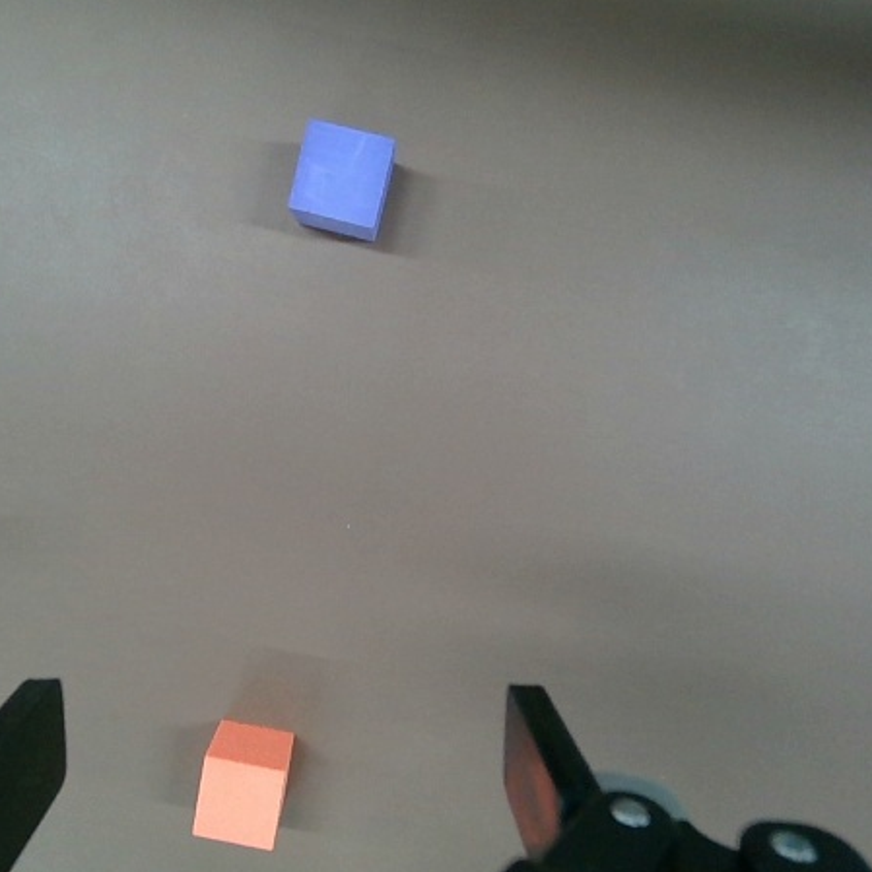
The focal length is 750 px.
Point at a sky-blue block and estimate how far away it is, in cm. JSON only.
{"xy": [342, 177], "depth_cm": 49.5}
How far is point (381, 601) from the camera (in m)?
0.59
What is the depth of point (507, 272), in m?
0.56
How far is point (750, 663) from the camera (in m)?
0.58
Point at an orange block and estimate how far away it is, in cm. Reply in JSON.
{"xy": [247, 760], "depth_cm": 55.2}
